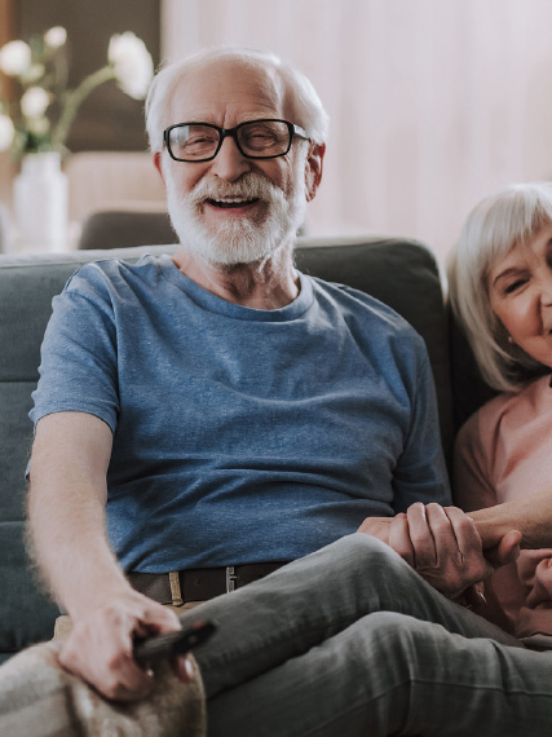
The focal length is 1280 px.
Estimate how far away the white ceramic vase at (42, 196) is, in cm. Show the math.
Edges: (39, 152), (43, 252)
Actual size: about 24.3 cm
Size in the image = sqrt((43 - 39)^2 + (252 - 152)^2) = 100 px
Distance from the camera = focal length * actual size / size in the image = 1280 * 24.3 / 100 = 311.0 cm
